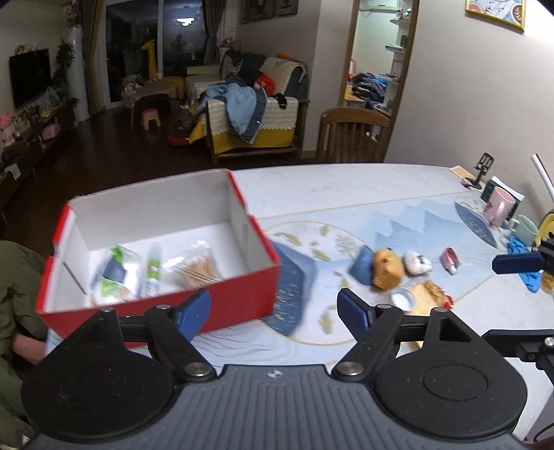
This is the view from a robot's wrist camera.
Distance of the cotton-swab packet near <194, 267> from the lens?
34.1 cm.

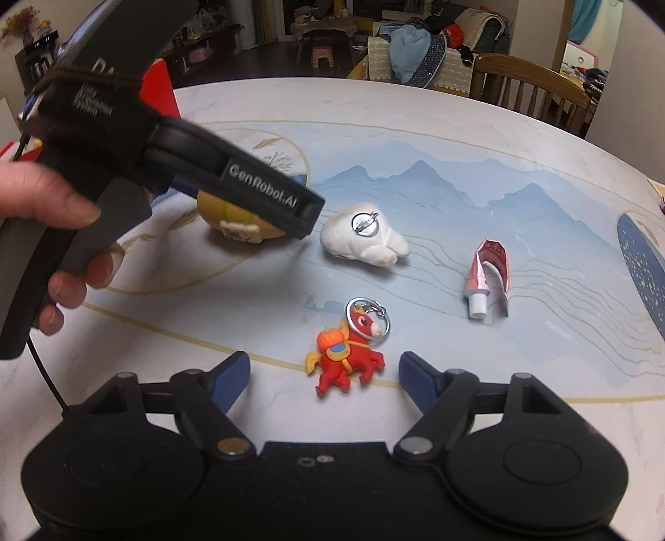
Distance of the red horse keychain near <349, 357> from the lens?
16.1 cm.

